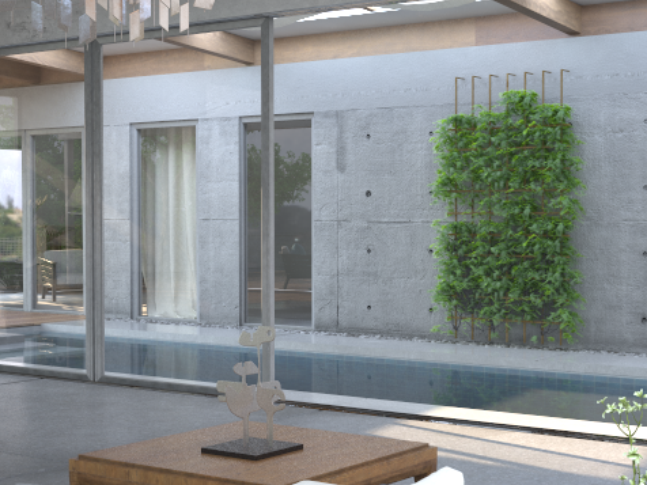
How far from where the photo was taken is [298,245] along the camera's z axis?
1390cm

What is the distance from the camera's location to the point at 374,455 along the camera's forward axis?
487cm

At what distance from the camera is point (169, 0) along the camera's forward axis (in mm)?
4351

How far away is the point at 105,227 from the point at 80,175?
497mm

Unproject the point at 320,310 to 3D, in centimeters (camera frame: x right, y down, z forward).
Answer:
(-3, 77, 1363)

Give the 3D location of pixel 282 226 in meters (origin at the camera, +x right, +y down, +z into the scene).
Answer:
(-0.47, -0.19, 14.04)

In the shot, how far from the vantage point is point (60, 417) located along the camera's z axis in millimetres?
8051

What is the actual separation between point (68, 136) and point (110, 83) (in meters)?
0.63

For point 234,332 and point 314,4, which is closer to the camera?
point 314,4

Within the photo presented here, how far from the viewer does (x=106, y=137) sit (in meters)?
9.65

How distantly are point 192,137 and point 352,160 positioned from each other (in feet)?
14.5

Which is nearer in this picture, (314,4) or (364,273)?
(314,4)

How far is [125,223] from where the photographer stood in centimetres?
953

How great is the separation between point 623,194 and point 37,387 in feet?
18.4

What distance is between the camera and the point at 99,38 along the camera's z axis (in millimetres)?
9665

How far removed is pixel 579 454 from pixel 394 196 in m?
6.63

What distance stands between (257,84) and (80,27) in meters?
4.42

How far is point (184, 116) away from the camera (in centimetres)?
913

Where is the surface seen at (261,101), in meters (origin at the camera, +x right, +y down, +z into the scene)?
(-0.44, -1.01, 8.65)

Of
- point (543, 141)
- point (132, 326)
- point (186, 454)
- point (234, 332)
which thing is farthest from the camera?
point (543, 141)

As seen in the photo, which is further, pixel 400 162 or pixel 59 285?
pixel 400 162

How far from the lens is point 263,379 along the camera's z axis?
8.68 meters

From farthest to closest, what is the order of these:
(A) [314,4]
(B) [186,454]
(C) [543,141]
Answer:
(C) [543,141]
(A) [314,4]
(B) [186,454]
